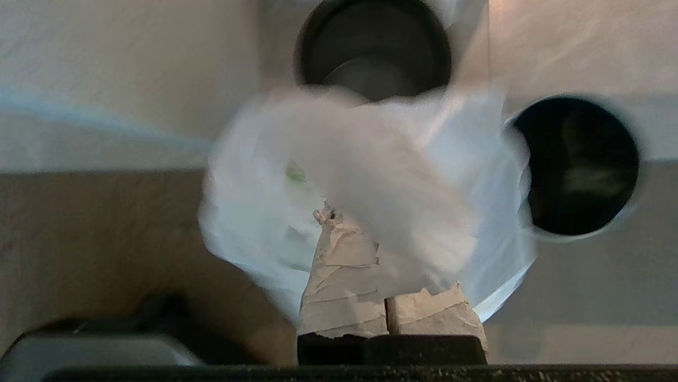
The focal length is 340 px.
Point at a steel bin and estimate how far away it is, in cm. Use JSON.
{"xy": [579, 165], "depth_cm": 53.3}
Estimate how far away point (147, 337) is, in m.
0.559
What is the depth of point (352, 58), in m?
0.511
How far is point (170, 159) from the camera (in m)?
0.766
